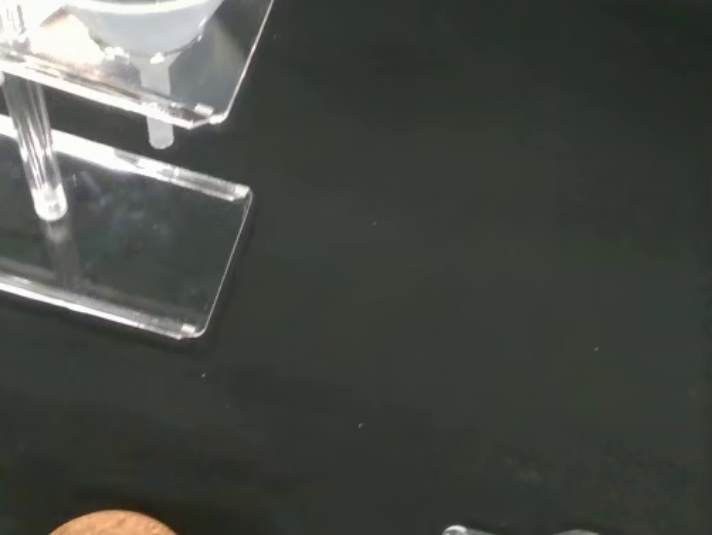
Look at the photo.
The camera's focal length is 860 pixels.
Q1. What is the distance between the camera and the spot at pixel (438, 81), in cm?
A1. Around 56.2cm.

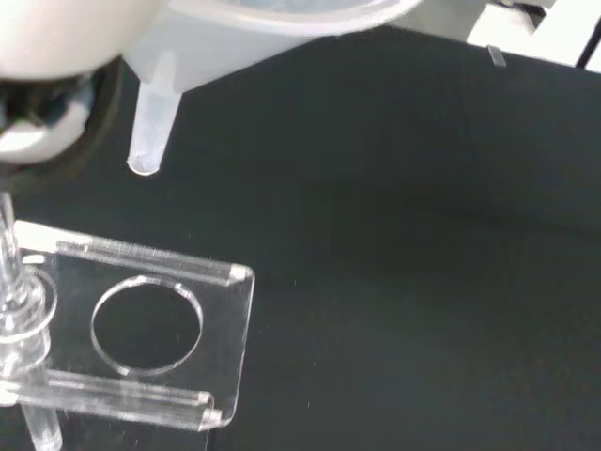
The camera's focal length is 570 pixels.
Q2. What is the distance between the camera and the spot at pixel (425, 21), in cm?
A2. Around 118.6cm.

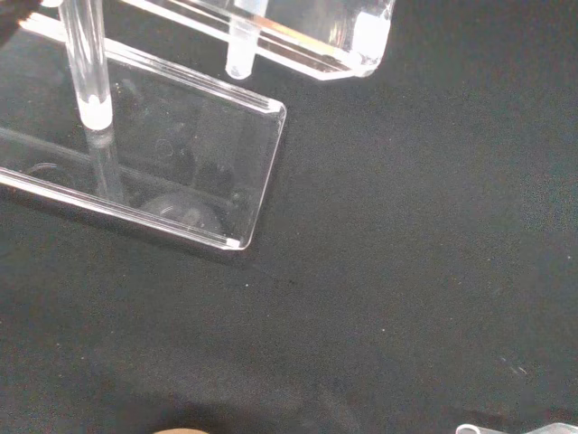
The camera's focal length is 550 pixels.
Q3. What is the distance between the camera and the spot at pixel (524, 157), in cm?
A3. Around 38.1cm.

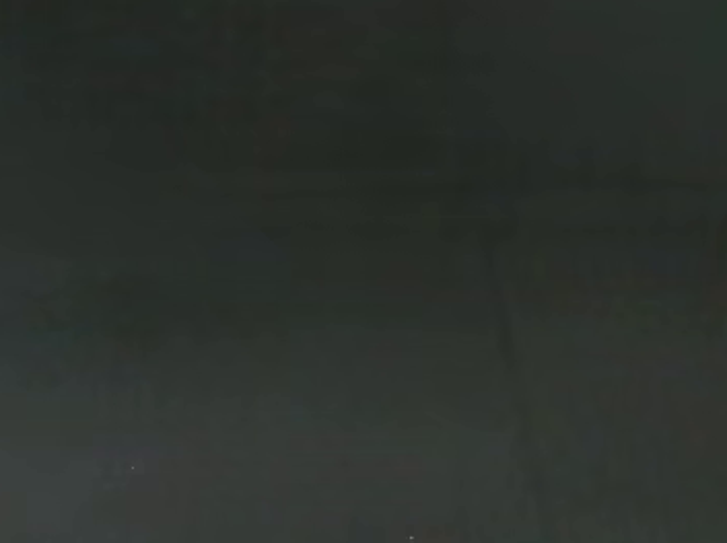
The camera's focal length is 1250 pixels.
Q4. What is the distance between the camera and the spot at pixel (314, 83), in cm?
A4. Around 89.4cm.

